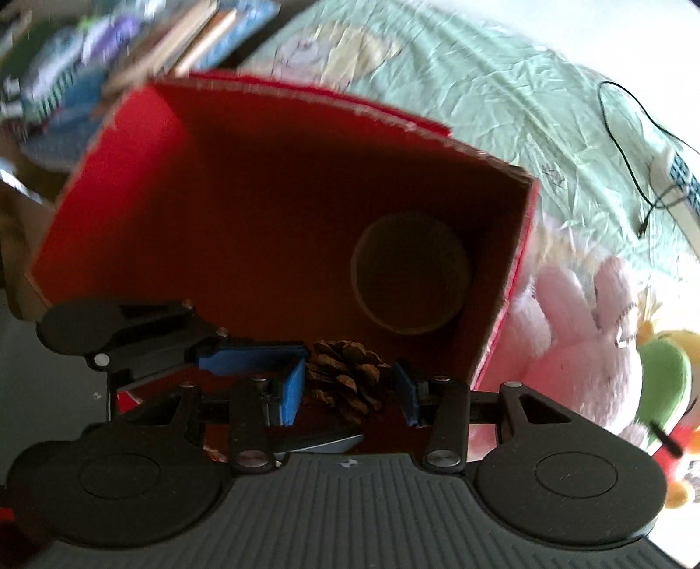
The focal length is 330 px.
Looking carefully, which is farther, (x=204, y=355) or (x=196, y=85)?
(x=196, y=85)

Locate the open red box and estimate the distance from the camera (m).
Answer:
(131,184), 0.234 m

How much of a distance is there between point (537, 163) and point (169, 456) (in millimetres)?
359

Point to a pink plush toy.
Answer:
(582, 332)

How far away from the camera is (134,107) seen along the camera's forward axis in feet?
0.629

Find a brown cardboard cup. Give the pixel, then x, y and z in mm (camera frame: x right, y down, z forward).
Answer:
[411, 272], at (45, -9, 242)

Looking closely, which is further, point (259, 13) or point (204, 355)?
point (259, 13)

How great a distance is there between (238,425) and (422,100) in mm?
344

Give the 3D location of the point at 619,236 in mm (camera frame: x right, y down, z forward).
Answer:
(283, -50, 255)

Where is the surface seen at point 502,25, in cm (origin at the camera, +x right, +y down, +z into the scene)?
(21.3, -36.4, 31.3)

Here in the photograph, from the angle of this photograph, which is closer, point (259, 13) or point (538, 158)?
point (538, 158)

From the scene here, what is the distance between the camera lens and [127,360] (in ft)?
0.419

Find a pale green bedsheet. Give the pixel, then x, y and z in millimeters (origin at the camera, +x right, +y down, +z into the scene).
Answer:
(481, 88), at (150, -225, 304)

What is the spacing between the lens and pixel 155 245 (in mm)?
286

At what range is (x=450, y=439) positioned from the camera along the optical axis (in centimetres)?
6.2

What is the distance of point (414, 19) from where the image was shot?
33.8cm

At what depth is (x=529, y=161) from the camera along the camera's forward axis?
280 mm

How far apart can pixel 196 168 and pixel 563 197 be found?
0.377m

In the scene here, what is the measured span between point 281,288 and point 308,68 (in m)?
0.267

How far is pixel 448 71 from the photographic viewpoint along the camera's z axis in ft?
1.024

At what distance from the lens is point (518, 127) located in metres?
0.290

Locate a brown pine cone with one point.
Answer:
(345, 376)
